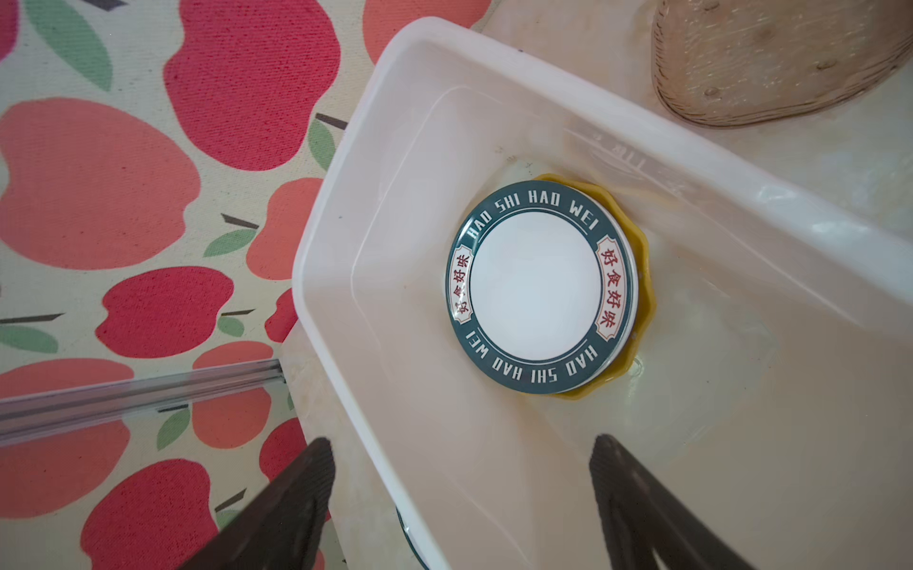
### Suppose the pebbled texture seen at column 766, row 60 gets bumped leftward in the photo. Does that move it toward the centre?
yes

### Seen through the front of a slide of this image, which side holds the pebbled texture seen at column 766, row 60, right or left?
right

